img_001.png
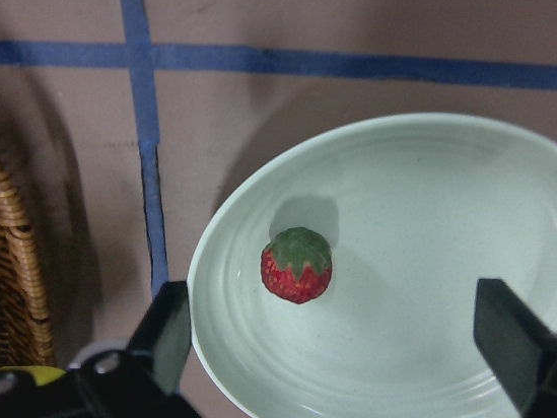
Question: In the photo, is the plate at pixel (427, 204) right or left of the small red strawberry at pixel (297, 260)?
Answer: Right.

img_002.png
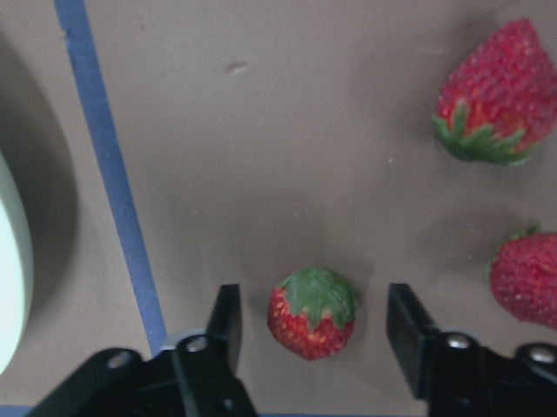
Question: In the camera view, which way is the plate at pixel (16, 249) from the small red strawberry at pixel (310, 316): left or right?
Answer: Left.

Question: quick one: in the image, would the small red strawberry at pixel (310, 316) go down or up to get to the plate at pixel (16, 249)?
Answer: Up.

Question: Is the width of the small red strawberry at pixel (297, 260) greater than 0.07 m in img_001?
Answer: No.

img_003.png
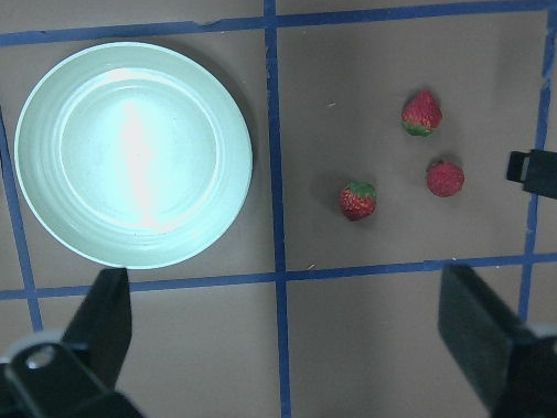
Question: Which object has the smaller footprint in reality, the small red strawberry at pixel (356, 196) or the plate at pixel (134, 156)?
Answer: The small red strawberry.

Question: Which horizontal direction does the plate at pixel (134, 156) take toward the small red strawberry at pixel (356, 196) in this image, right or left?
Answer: Right.

